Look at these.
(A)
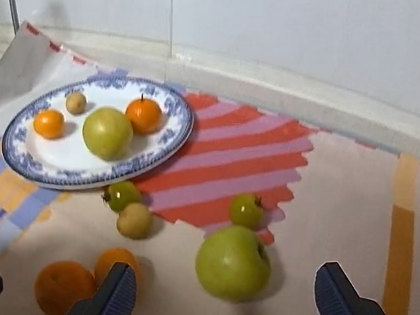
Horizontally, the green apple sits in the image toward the left.
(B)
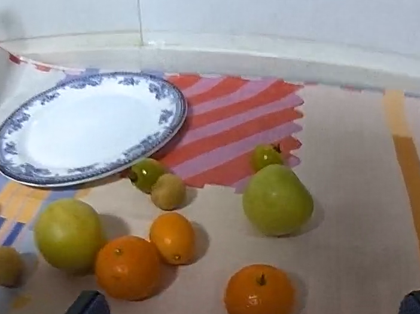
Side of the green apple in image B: right.
